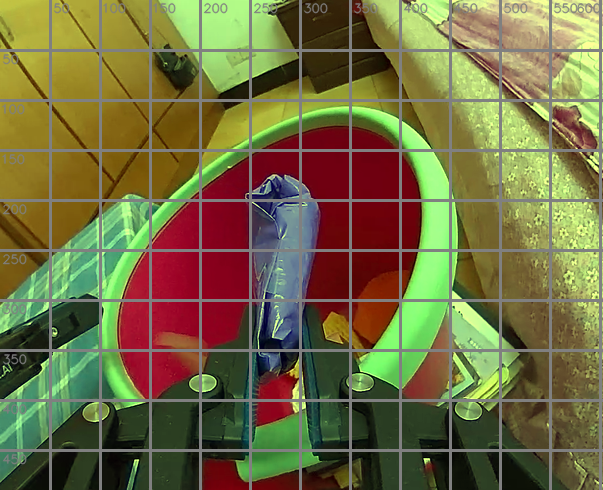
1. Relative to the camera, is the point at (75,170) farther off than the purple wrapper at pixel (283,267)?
yes
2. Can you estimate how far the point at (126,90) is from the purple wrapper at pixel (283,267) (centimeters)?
153.3
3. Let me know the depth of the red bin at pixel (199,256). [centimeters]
31.2
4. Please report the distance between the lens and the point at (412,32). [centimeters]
69.7
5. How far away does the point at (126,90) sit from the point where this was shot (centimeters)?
128.0
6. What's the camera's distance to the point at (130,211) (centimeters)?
40.8
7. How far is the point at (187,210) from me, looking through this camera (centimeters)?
29.7
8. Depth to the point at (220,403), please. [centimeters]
7.4
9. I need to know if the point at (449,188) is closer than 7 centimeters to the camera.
no
